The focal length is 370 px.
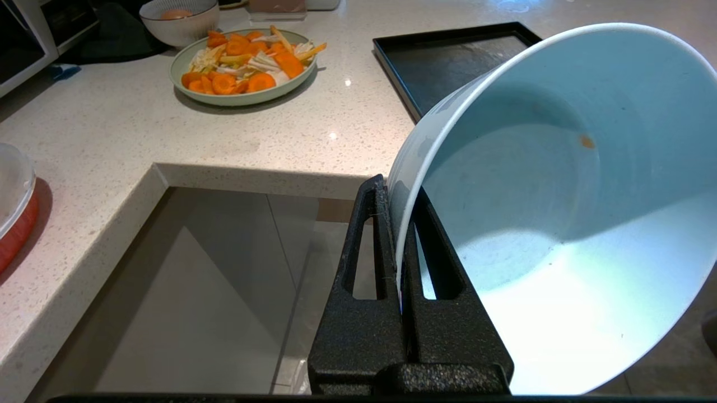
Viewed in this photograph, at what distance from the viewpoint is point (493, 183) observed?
21.5 cm

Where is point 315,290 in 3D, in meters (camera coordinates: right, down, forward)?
(-0.134, 0.267, 1.189)

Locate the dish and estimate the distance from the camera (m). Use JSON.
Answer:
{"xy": [560, 213], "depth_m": 0.219}

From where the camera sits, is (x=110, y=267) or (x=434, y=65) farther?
(x=434, y=65)

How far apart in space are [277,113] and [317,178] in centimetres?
12.4

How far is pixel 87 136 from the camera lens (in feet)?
1.412

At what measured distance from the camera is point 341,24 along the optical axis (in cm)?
63.8

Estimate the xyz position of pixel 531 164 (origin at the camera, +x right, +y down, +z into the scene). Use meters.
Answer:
(0.101, -0.025, 0.211)

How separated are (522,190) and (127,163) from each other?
392 millimetres

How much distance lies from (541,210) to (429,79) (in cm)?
32.4

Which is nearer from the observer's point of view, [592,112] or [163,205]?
[592,112]

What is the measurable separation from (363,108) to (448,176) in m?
0.272

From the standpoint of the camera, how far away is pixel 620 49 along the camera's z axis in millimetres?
133

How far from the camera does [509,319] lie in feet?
0.683

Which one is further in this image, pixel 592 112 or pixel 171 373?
pixel 171 373

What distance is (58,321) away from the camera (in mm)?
294

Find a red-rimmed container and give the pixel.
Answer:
[14, 207]

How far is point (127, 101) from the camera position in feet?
1.575

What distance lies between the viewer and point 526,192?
0.218 meters
